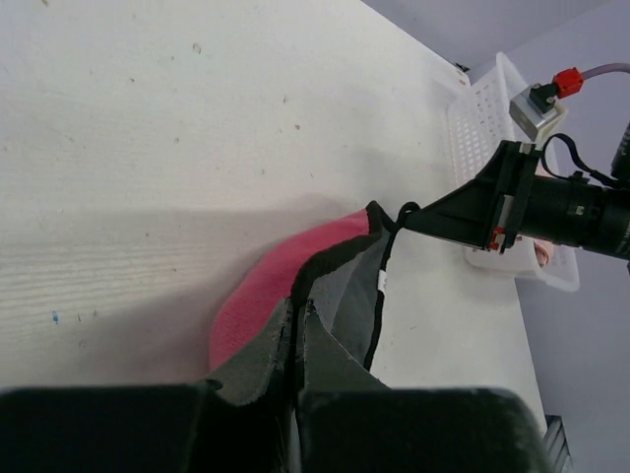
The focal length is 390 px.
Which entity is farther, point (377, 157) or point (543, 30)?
point (543, 30)

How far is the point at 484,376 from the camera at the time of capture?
0.549 m

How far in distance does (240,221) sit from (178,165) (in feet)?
0.196

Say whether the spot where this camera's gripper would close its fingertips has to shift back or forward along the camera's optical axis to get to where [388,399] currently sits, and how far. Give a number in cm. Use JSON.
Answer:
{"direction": "back", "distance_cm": 11.5}

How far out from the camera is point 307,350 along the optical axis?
9.2 cm

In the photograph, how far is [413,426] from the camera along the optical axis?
0.104 ft

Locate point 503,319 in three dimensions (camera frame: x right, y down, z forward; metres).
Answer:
(0.309, 0.136, 0.648)

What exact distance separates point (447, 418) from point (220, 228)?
26.0 centimetres

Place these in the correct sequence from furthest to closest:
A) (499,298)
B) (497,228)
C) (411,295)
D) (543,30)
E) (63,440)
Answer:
(543,30) > (499,298) > (411,295) > (497,228) > (63,440)

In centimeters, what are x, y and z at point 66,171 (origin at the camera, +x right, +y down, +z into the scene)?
(-14.2, -3.8, 21.1)

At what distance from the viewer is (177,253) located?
249 mm

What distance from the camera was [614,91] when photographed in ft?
2.194

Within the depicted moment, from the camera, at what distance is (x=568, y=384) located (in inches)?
29.13

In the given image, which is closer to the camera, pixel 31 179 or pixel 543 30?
pixel 31 179

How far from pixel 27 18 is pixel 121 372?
0.205m

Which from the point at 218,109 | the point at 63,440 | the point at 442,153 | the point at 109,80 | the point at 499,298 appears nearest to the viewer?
the point at 63,440

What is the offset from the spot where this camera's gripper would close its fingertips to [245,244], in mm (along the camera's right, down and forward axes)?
(-49, -21, 142)

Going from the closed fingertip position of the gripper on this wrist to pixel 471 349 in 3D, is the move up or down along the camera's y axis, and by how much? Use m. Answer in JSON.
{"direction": "down", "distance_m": 0.129}

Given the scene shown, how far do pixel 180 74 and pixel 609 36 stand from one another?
75.9cm

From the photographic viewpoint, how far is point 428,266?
0.491 meters

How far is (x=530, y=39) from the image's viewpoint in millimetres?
740

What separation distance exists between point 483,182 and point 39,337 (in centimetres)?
34.5

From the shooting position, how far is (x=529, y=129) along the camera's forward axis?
0.346 meters

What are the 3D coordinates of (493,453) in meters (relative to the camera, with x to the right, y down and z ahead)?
(0.014, 0.017, 0.030)

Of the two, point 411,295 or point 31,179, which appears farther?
point 411,295

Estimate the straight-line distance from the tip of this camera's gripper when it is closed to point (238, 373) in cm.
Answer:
7.1

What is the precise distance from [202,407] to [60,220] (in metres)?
0.217
